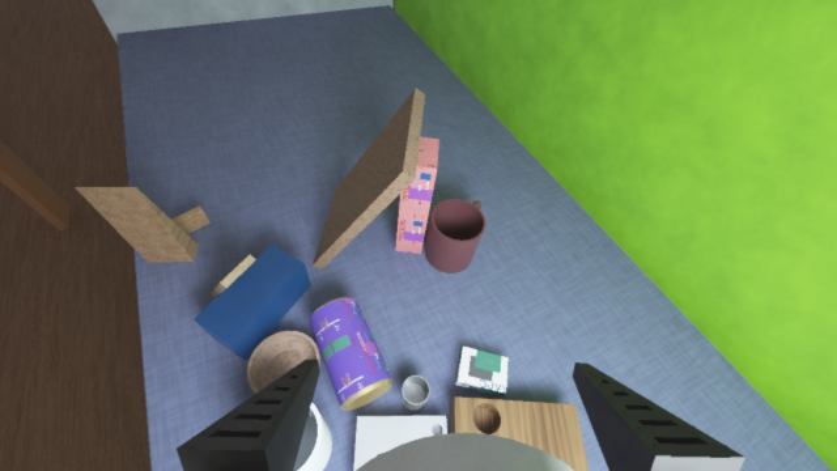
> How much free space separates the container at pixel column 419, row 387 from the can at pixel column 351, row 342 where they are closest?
1.3 cm
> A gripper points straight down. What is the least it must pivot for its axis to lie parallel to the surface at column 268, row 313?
1°
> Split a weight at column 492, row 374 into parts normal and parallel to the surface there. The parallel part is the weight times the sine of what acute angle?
0°
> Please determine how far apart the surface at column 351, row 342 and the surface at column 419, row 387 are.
11.3 cm
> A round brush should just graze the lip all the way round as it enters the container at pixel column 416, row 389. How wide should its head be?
3.1 cm
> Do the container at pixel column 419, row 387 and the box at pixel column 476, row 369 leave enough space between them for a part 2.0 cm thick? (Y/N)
Y
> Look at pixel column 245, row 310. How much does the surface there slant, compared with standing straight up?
90°
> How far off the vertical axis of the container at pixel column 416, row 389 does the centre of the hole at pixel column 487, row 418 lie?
8.8 cm
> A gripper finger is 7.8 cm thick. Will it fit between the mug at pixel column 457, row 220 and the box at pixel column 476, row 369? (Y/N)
Y
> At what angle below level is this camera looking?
54°
